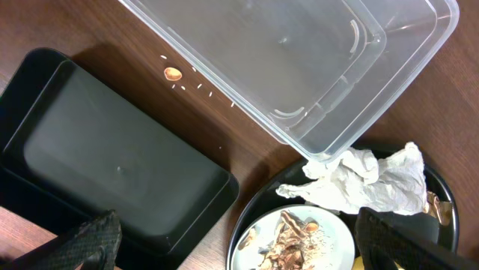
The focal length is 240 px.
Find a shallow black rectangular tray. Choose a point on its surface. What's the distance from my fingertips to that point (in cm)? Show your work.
Where the fingertips would meet: at (238, 221), depth ≈ 9.5 cm
Shallow black rectangular tray: at (47, 202), depth ≈ 31.0 cm
Forward = object depth − fingertip depth = 31.0 − 9.5 = 21.5 cm
Right of the fingertips ≈ -24.9 cm
Down from the fingertips ≈ 5.3 cm
Total distance = √(forward² + right² + down²) = √(21.5² + (-24.9)² + 5.3²) = 33.3 cm
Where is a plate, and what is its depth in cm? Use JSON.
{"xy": [338, 237], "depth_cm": 36.0}
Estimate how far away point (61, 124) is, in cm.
29.7
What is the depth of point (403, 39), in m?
0.265
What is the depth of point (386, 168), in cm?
33.2
